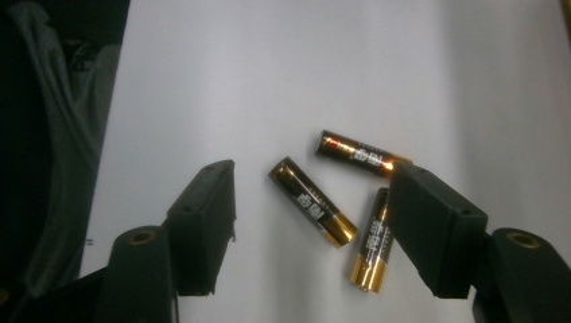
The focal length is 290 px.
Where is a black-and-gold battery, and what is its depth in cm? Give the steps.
Pixel: (369, 267)
Edge pixels: (364, 236), (391, 244)
Span in the image = √((391 − 364)² + (244 − 236)²) = 28 px
Real span ≈ 1.3 cm
Distance = focal length × real span / span in the image = 290 × 1.3 / 28 = 13.5 cm
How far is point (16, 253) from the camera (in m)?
0.181
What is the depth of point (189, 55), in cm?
15.7
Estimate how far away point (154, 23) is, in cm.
15.9
